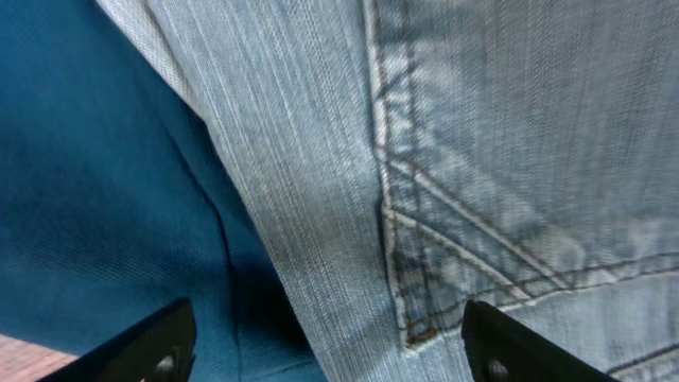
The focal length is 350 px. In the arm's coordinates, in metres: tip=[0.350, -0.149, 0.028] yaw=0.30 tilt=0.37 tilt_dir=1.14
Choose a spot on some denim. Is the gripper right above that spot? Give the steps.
Denim: at (444, 133)
Spot straight below the gripper: (333, 311)
Offset right in the picture ~ 0.024 m
Offset up in the picture ~ 0.049 m
Picture right, in the arm's axes = (cos(yaw), sin(yaw)) = (cos(0.30), sin(0.30)) = (0.955, 0.296)
Picture up, in the arm's axes = (-sin(yaw), cos(yaw)) = (-0.296, 0.955)
Move = offset right * picture right + offset up * picture up = 0.024 * (0.955, 0.296) + 0.049 * (-0.296, 0.955) = (0.008, 0.054) m
Goal = tip + move = (0.350, -0.149) + (0.008, 0.054) = (0.358, -0.095) m
Distance to move = sqrt(0.008**2 + 0.054**2) = 0.055 m
Lined up (within 0.02 m)? 0.055 >= 0.02, so no
